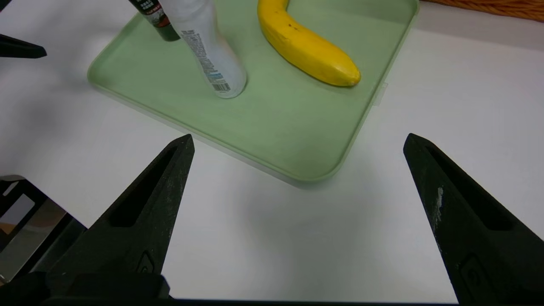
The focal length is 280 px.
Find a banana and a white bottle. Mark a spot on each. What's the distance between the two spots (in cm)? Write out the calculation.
Banana: pixel (318, 58), depth ≈ 27.8 cm
White bottle: pixel (191, 15), depth ≈ 22.3 cm
Gap across the image ≈ 11.2 cm
Depth gap = 27.8 - 22.3 = 5.5 cm
Total distance = sqrt(gap across the image^2 + depth gap^2) = sqrt(11.2^2 + 5.5^2) = 12.5 cm
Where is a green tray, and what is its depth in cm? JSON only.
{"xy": [287, 124], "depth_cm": 29.0}
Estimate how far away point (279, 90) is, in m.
0.310
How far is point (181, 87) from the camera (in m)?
0.347
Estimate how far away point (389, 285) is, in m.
0.213
